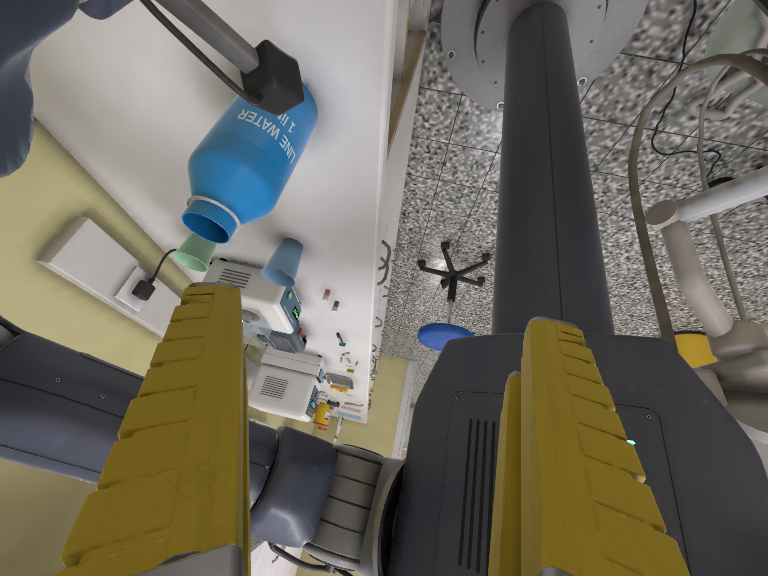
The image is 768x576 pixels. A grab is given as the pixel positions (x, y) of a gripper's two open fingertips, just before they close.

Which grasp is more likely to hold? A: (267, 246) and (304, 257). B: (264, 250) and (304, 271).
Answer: B

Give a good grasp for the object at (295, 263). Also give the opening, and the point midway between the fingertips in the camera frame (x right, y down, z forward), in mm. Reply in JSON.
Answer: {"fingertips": [[267, 252], [303, 265]], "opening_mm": 73, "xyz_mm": [-198, -58, 631]}

